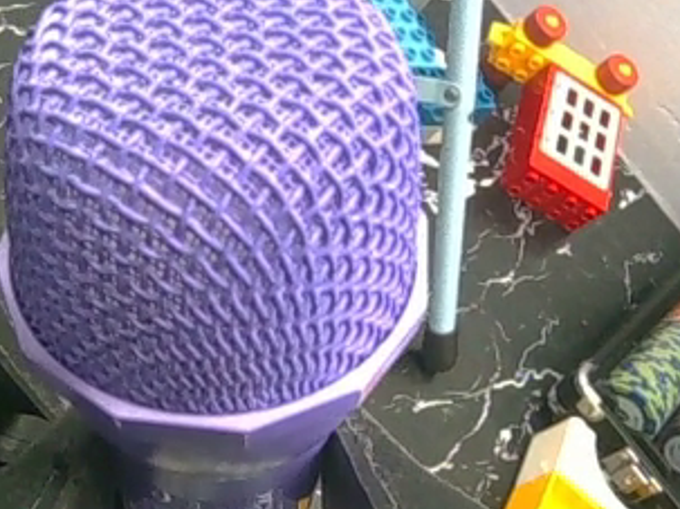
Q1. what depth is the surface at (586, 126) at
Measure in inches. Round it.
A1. around 24 inches

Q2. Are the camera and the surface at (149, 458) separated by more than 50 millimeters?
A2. yes

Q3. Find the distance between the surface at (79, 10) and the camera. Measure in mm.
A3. around 80 millimeters

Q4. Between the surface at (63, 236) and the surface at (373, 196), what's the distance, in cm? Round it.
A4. around 3 centimeters

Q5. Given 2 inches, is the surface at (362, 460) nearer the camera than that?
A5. no

